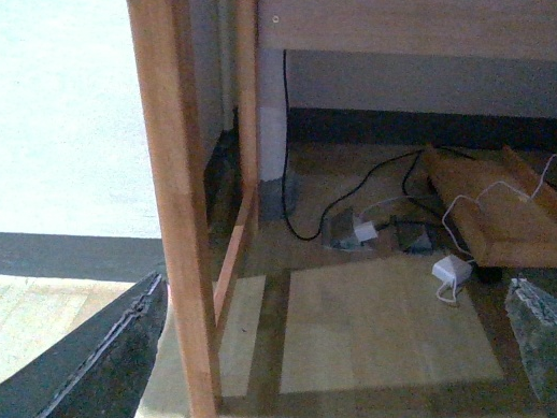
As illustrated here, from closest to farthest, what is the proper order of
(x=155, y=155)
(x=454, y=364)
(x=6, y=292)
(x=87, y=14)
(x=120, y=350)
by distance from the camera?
(x=120, y=350) < (x=155, y=155) < (x=87, y=14) < (x=454, y=364) < (x=6, y=292)

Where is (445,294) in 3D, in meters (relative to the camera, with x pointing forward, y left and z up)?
(0.849, -0.336, -0.173)

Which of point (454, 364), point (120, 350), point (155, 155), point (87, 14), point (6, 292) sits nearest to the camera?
point (120, 350)

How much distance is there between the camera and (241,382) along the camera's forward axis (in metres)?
0.68

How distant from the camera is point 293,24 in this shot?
71.9 centimetres

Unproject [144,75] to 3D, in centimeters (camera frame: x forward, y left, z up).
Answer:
(33.7, 10.4, 10.4)

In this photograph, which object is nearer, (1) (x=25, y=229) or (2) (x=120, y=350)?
(2) (x=120, y=350)

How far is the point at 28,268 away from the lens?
2.743 feet

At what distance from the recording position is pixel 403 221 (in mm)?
1053

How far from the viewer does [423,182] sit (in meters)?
1.22

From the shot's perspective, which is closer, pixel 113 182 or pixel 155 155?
pixel 155 155

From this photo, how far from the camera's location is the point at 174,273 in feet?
1.49

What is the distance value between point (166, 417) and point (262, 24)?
63.7 centimetres

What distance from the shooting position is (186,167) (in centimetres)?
38.4

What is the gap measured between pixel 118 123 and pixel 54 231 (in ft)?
0.85

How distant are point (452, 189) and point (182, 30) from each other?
859 mm

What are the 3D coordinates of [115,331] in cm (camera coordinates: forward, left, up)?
(8.0, 3.0, -2.2)

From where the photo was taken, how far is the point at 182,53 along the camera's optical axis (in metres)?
0.34

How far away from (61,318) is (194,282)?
0.46 metres

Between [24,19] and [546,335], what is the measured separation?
708mm

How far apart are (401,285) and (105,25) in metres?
0.70

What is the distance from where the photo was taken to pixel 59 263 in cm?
82.4
